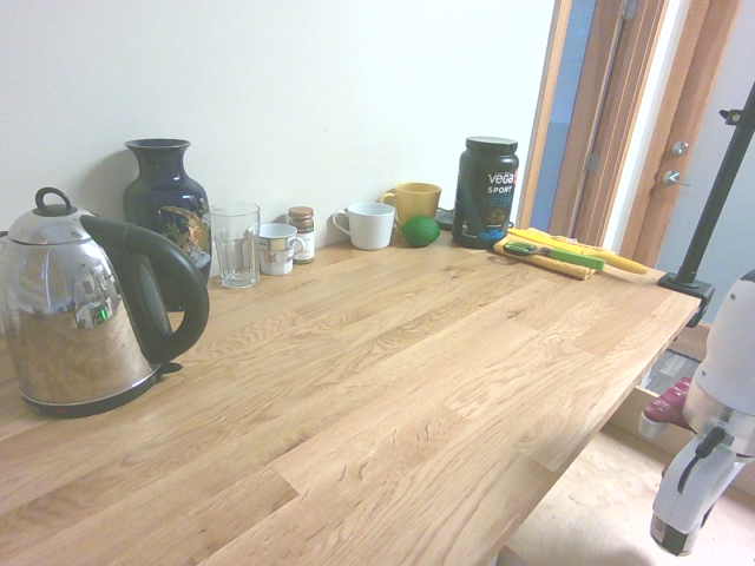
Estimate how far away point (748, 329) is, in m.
0.41
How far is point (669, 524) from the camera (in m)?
0.45
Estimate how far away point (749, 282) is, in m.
0.41
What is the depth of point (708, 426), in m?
0.45
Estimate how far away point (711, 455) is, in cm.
44.6
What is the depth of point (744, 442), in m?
0.43
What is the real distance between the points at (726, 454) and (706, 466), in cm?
3.3
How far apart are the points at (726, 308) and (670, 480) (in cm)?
17.2
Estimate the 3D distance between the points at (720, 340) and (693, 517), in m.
0.17
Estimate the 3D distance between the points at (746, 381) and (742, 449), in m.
0.07
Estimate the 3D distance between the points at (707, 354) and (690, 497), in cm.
13.6
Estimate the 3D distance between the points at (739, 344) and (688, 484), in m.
0.14
